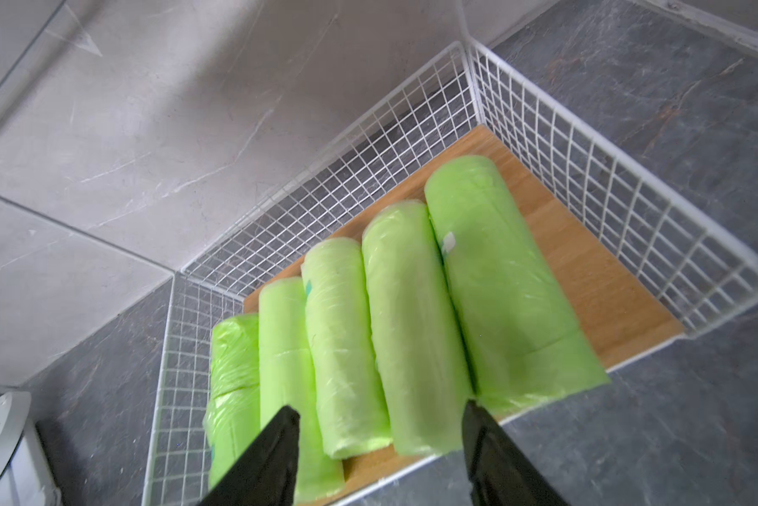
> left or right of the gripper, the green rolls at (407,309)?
right
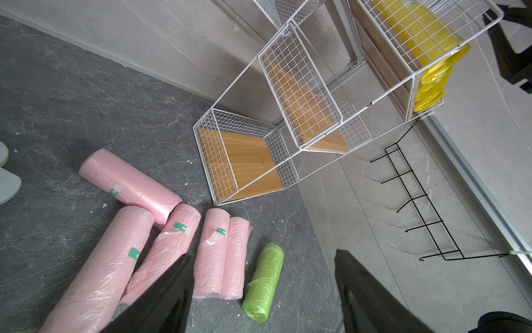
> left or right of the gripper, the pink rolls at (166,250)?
left
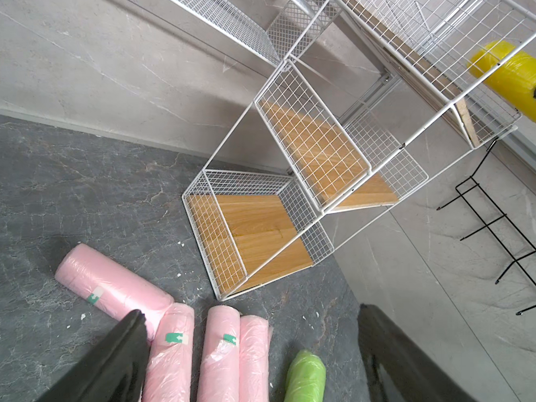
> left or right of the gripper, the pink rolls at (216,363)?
left
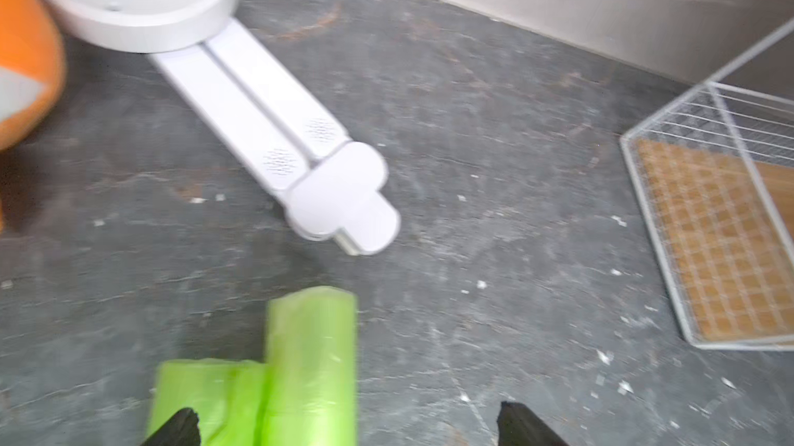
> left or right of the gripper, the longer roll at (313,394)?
left
